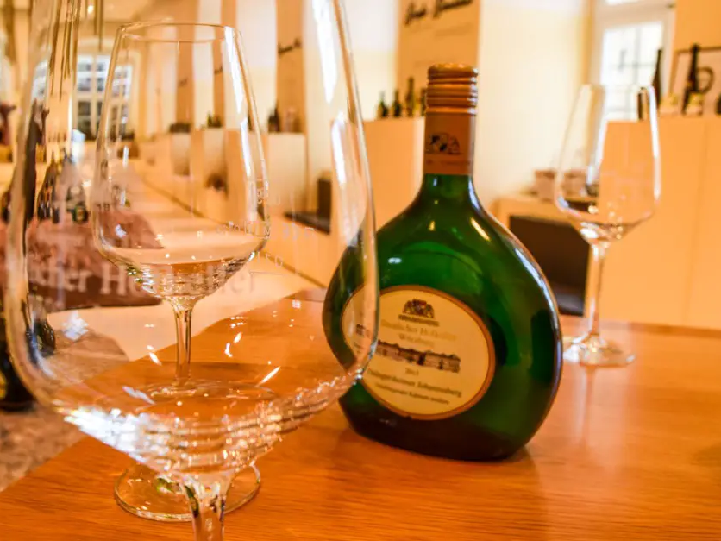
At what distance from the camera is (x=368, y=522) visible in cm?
39

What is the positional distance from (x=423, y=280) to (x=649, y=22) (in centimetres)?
327

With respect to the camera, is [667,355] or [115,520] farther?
[667,355]

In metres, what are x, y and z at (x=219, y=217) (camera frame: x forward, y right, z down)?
(0.33, -0.07, -0.03)

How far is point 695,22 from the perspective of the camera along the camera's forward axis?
2.57m

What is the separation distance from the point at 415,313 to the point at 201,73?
22cm

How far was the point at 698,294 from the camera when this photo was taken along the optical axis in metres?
2.32

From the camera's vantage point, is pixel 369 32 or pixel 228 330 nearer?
pixel 228 330

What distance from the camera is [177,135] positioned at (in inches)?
12.5

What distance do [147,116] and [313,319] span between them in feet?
0.38

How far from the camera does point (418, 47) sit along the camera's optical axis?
12.6 ft

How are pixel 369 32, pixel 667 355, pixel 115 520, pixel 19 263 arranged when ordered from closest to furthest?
pixel 19 263 < pixel 115 520 < pixel 667 355 < pixel 369 32

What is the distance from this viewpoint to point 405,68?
13.2 feet

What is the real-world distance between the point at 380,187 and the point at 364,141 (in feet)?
10.3

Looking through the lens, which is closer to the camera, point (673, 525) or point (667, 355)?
point (673, 525)

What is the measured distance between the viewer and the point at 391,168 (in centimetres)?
335

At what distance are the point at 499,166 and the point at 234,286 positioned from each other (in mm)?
3335

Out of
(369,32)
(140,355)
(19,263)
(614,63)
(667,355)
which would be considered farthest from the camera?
(369,32)

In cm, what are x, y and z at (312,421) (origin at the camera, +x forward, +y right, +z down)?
(52, -4, 11)

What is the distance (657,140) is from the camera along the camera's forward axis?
79cm

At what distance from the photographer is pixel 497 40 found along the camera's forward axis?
3.33m

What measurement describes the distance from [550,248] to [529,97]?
1.00 m

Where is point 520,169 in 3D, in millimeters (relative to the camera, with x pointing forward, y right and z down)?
(3598, 835, -527)
